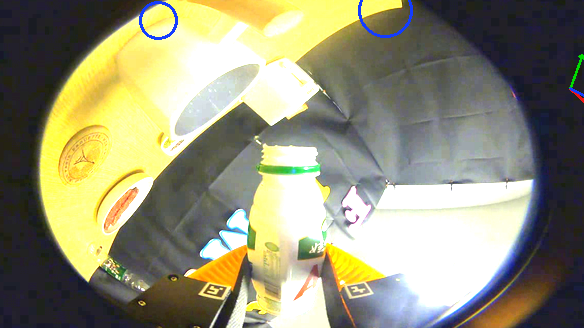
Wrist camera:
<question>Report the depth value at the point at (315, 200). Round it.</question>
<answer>10 centimetres.</answer>
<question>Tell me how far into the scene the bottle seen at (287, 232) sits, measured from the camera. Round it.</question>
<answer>9 centimetres.</answer>
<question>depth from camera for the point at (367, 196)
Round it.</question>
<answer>137 centimetres.</answer>
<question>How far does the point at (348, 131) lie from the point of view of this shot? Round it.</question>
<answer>130 centimetres.</answer>
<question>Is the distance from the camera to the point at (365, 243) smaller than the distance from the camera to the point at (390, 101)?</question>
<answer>No.</answer>
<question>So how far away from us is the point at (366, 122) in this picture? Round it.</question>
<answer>117 centimetres.</answer>
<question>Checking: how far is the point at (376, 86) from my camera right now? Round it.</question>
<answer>87 centimetres.</answer>
